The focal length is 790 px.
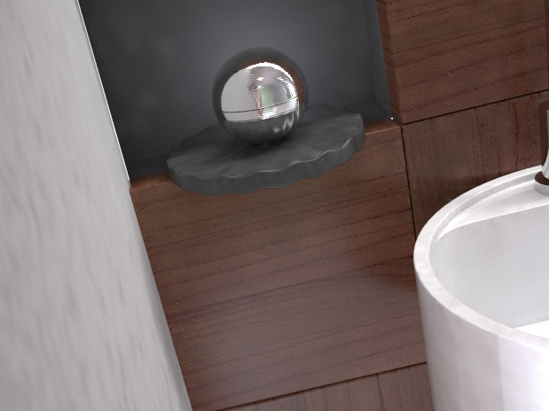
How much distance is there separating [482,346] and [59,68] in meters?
0.41

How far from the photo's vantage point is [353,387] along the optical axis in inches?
39.9

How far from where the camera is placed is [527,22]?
2.87 ft

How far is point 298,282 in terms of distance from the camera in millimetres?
946

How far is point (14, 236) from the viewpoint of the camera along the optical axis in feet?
1.16

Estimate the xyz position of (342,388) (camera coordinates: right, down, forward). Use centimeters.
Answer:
(9, 24, 101)

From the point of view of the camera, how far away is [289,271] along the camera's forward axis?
940 mm

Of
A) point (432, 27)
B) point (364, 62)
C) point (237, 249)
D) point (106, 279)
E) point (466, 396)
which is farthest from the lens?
point (364, 62)

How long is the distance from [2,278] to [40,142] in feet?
0.53

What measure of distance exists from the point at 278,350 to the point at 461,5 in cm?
45

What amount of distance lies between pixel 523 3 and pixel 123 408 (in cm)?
61

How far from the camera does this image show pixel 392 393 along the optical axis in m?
1.02

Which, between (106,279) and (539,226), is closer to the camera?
(106,279)

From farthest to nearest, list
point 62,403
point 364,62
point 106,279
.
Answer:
point 364,62 > point 106,279 > point 62,403

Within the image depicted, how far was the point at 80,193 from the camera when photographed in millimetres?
556

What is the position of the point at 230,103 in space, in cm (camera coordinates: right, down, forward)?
(-5, -10, 81)

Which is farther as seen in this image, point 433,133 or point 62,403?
point 433,133

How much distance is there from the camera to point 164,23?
0.93 meters

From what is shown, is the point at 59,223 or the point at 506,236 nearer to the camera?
the point at 59,223

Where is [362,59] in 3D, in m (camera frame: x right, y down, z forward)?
(0.11, -0.18, 0.98)

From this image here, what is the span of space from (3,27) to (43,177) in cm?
9

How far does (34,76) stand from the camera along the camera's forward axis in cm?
49

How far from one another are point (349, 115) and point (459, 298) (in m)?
0.24
